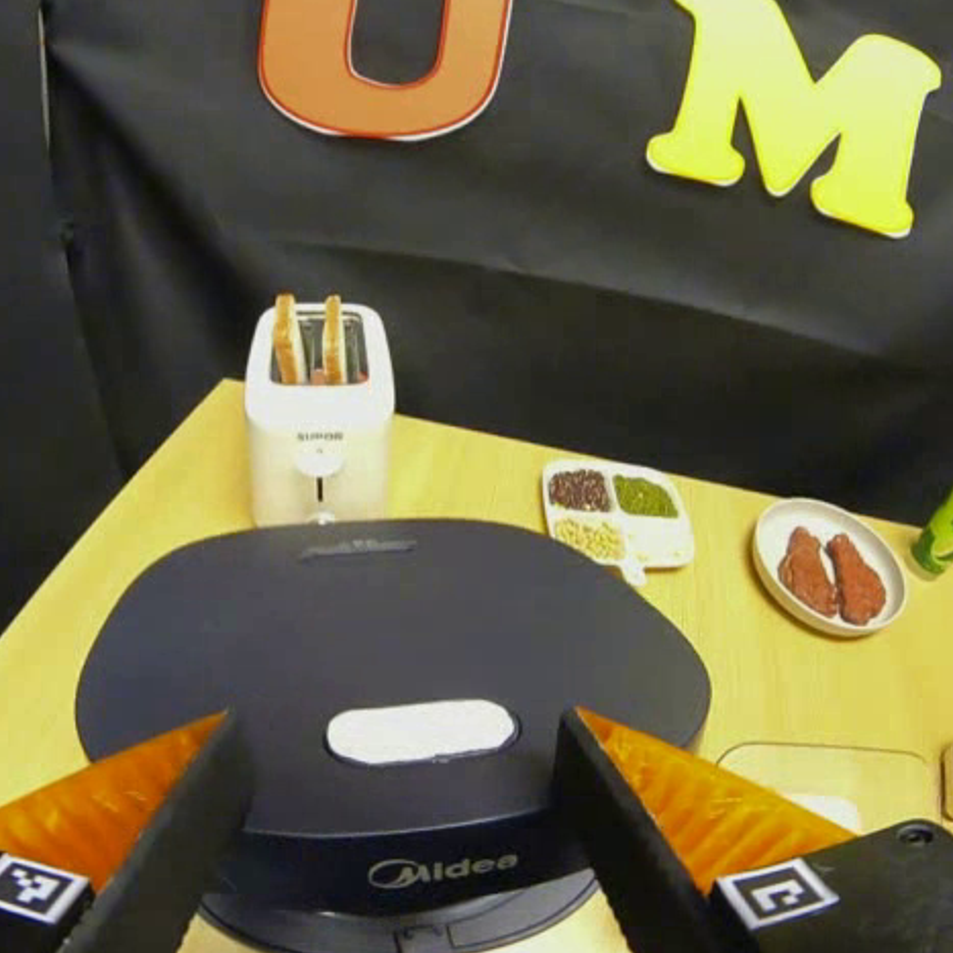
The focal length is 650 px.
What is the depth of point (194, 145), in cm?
61.6
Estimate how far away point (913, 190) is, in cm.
52.8
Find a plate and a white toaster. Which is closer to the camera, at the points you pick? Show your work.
Plate: pixel (800, 511), depth ≈ 64.2 cm
White toaster: pixel (319, 425), depth ≈ 47.1 cm
Compare the depths: 47.1 < 64.2
Closer to the camera: white toaster
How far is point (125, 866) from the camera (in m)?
0.075
